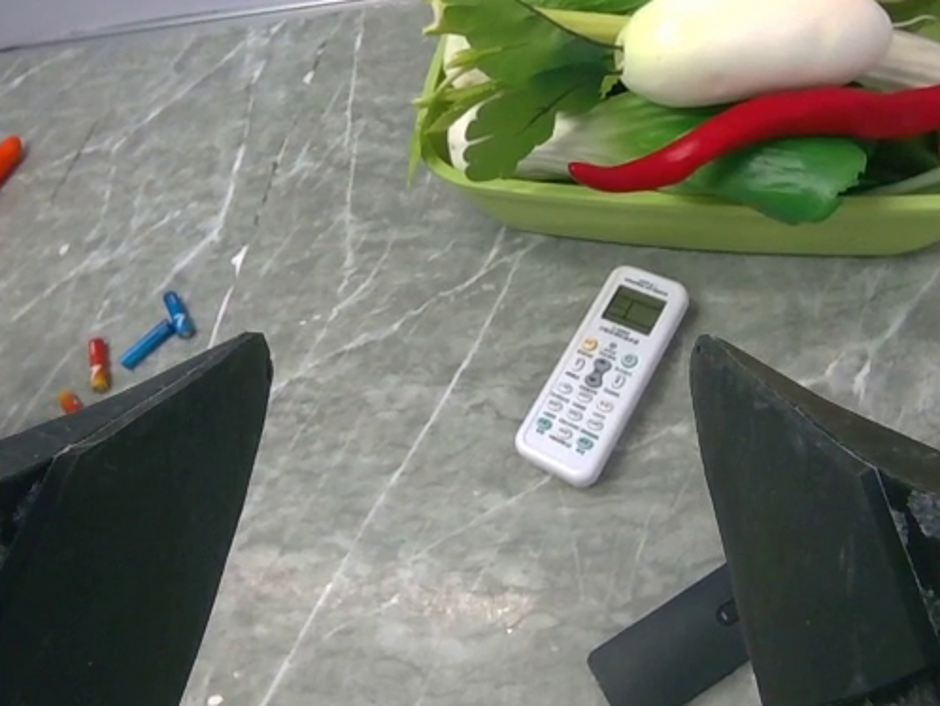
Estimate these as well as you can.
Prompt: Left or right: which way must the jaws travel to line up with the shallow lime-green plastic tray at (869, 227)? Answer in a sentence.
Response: In this image, the shallow lime-green plastic tray sits on the gripper's right.

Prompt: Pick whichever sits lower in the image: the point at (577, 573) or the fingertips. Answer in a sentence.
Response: In the image, the point at (577, 573) appears lower than the fingertips.

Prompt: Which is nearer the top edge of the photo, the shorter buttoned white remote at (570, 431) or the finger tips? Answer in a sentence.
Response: The finger tips are nearer the top of the photo than the shorter buttoned white remote at (570, 431).

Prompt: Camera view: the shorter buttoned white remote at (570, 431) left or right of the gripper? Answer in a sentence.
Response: The shorter buttoned white remote is positioned to the gripper's right.

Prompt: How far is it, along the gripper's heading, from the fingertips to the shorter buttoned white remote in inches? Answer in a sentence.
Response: In the pointing direction, the distance still to close between the jaws and the shorter buttoned white remote is 4.1 in.

